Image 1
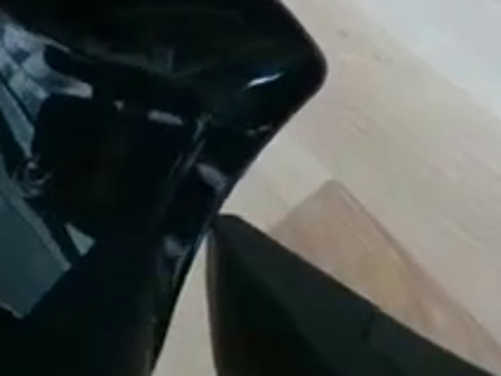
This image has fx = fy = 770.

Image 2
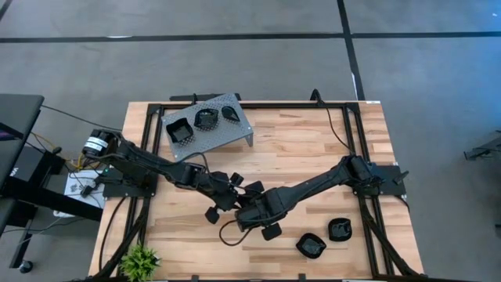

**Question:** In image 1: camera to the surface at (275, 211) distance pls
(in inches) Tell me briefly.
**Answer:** Depth: 8.7 in.

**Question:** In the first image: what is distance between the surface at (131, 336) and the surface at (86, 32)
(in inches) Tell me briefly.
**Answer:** They're about 2.6 in apart.

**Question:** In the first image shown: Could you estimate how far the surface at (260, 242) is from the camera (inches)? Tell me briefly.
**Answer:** Somewhere near 3.8 in.

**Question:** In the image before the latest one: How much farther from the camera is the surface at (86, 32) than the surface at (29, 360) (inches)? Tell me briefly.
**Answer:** By about 2.3 in.

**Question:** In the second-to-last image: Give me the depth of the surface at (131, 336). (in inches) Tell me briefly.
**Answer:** Around 2.8 in.

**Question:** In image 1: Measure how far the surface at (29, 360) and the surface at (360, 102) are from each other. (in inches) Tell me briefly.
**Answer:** Close to 7.0 in.

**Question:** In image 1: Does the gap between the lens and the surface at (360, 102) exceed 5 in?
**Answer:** Yes

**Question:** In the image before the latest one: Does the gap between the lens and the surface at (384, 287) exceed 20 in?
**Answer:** No

